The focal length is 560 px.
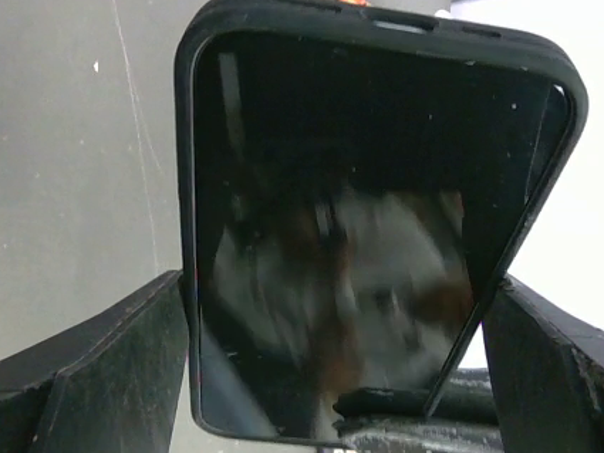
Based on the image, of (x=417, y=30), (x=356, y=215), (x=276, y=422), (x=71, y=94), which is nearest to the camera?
(x=417, y=30)

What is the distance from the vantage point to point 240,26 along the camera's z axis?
0.09 metres

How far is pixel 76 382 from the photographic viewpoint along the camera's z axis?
83mm

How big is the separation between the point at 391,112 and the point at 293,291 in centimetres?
5.4

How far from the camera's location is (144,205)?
406 millimetres

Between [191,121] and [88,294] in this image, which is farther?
[88,294]

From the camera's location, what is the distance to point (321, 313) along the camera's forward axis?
5.43 inches

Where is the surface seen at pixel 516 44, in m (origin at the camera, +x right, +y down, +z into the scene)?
(0.036, -0.030, 0.090)

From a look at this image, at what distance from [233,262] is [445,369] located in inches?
2.66

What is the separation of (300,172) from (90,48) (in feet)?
1.03

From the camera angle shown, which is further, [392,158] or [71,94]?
[71,94]

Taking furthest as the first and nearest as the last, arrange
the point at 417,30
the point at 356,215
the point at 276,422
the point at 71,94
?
the point at 71,94 > the point at 276,422 > the point at 356,215 > the point at 417,30

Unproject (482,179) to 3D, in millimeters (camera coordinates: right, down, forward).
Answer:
(35, -9, 105)

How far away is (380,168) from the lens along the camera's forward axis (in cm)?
10.5

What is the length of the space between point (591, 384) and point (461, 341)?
0.06m

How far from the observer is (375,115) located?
97 mm

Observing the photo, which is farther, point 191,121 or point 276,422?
point 276,422

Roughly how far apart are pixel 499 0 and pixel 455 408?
84.8 centimetres

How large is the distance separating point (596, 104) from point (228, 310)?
79.8cm

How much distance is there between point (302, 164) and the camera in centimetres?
10.6

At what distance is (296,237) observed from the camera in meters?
0.12

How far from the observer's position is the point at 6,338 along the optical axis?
1.093 ft

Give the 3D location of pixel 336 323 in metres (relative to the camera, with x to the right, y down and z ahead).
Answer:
(0.009, 0.024, 0.140)
